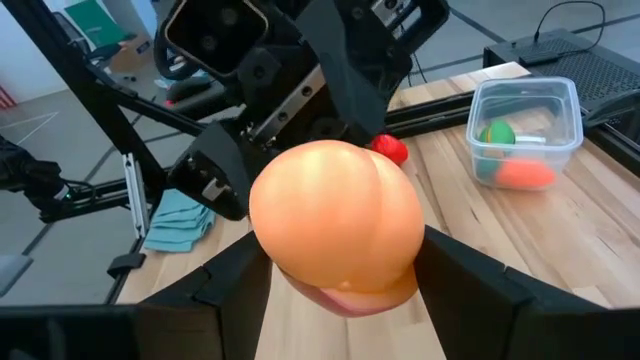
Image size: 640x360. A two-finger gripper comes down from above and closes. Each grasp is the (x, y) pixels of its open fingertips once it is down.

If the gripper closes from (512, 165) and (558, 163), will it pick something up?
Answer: No

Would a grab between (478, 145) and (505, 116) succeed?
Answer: No

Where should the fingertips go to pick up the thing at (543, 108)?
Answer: [[463, 122], [526, 123]]

